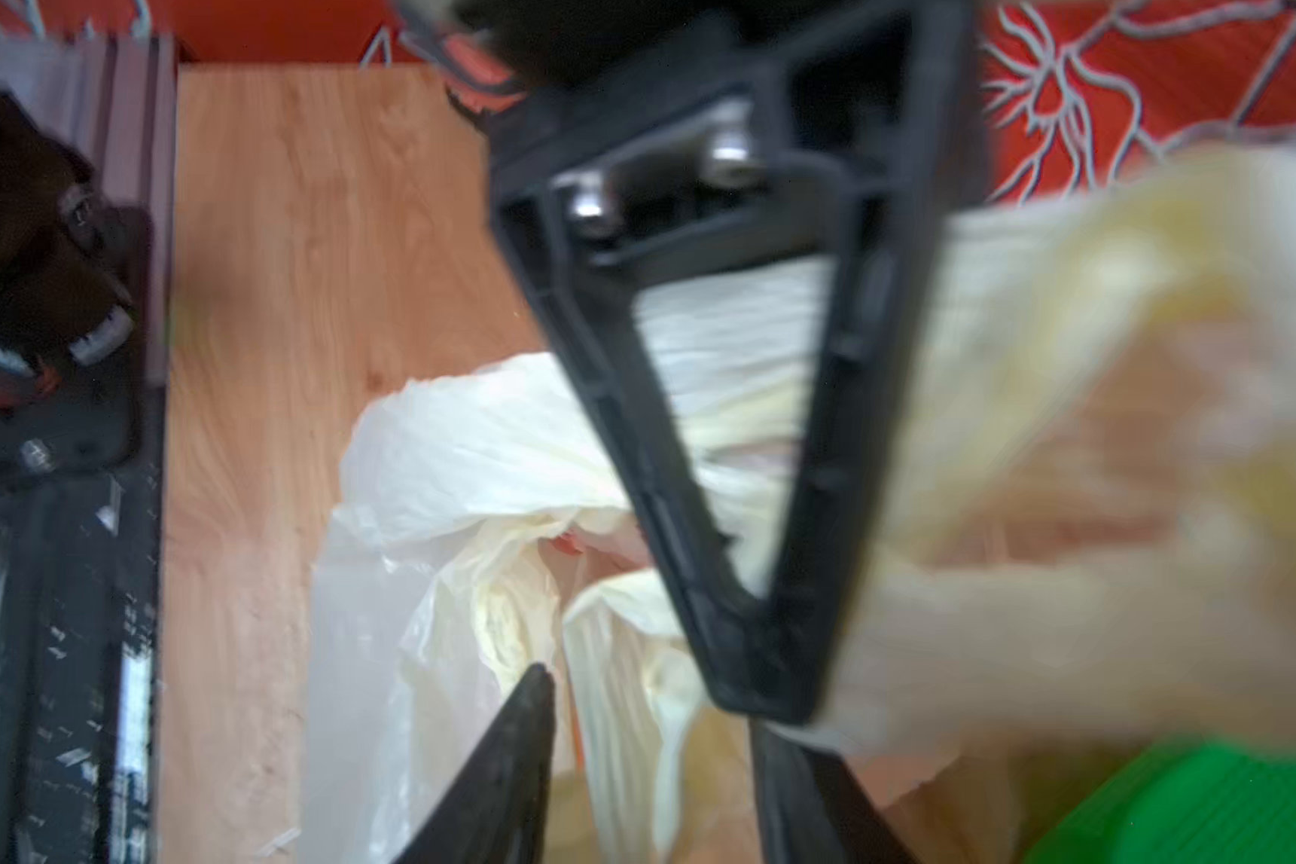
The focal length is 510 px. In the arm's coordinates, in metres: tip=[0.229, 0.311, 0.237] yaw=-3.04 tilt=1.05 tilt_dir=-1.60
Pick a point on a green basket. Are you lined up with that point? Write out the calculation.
Green basket: pixel (1205, 802)
Where the gripper would land if it went straight down: (658, 689)
Gap right in the picture ~ 0.285 m
Gap up in the picture ~ -0.026 m
Picture right, in the arm's axes = (cos(yaw), sin(yaw)) = (cos(-3.04), sin(-3.04)) = (-0.995, -0.101)
Picture up, in the arm's axes = (-sin(yaw), cos(yaw)) = (0.101, -0.995)
Move = gap right * picture right + gap up * picture up = 0.285 * (-0.995, -0.101) + (-0.026) * (0.101, -0.995) = (-0.286, -0.003) m
Goal = tip + move = (0.229, 0.311) + (-0.286, -0.003) = (-0.057, 0.308) m
Length of the move = sqrt((-0.286)**2 + (-0.003)**2) = 0.286 m
Lined up (within 0.02 m)? 0.286 >= 0.02, so no
